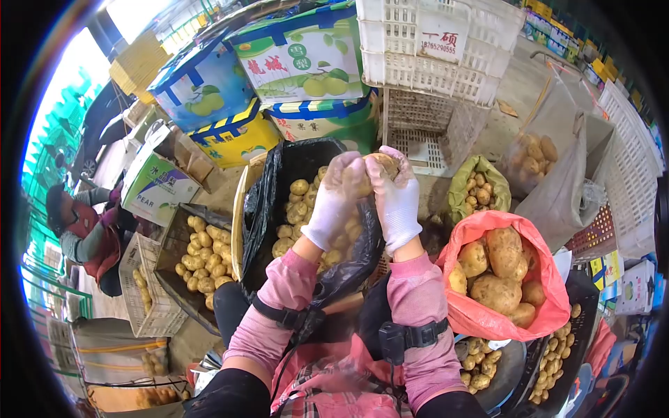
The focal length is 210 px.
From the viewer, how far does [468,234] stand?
38.6cm

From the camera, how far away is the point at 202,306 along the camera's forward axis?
0.70 m

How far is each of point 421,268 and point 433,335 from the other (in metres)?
0.11

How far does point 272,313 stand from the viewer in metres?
0.30

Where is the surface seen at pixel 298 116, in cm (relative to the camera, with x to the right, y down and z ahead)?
(-18.4, -43.9, 77.1)

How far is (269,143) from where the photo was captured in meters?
0.96

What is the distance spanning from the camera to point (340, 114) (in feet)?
2.40

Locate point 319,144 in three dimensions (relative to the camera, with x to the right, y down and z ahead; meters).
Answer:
(-0.073, -0.239, 0.603)

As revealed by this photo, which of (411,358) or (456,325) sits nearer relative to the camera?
(411,358)

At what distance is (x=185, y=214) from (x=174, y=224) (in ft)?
0.30

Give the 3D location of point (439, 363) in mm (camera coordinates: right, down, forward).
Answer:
(144, 209, 251)

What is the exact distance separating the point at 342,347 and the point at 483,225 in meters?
0.53

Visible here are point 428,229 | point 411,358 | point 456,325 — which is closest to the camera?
point 411,358

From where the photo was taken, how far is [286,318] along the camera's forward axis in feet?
1.00

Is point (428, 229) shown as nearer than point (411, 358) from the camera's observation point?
No

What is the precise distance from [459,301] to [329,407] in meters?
0.28

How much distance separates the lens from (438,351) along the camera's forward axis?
25.8 cm

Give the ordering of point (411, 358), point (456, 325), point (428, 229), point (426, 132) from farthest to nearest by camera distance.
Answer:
point (426, 132), point (428, 229), point (456, 325), point (411, 358)

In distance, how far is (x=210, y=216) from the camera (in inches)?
30.17

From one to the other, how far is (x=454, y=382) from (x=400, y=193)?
0.951 feet

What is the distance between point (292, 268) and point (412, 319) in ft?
0.63

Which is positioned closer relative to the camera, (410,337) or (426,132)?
(410,337)

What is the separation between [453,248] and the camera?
1.060 ft
